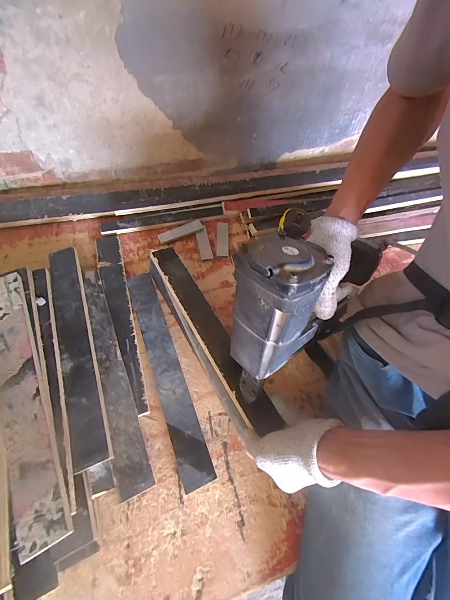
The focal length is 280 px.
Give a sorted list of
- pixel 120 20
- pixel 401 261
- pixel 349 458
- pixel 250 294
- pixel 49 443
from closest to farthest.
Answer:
pixel 250 294
pixel 349 458
pixel 49 443
pixel 120 20
pixel 401 261

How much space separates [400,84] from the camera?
0.927ft

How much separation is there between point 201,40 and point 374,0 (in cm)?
39.8

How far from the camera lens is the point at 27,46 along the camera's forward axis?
0.409 meters

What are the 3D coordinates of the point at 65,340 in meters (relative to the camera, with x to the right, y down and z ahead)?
(-0.243, 0.059, 0.443)

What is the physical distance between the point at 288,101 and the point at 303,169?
19.1 cm

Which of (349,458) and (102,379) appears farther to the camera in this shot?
(102,379)

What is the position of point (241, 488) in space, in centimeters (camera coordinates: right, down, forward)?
(2.6, 27.1, 42.4)

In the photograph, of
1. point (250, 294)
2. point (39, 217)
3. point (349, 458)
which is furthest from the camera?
point (39, 217)

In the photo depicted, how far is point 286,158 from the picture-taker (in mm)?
841

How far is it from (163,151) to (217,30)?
267 millimetres

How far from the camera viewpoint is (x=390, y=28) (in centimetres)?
62.0

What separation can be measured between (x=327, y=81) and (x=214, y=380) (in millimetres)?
773

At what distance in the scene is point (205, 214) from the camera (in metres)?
0.669

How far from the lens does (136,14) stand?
424 millimetres

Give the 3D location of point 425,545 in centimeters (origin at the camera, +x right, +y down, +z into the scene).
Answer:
(24.8, 30.0, 35.7)

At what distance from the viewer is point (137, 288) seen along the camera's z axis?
531 millimetres

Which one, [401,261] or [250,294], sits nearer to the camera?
[250,294]

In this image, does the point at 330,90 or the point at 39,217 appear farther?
the point at 330,90

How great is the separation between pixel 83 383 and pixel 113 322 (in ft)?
0.370

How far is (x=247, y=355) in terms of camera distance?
1.028 ft

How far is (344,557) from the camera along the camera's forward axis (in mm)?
340

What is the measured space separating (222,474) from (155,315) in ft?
0.901
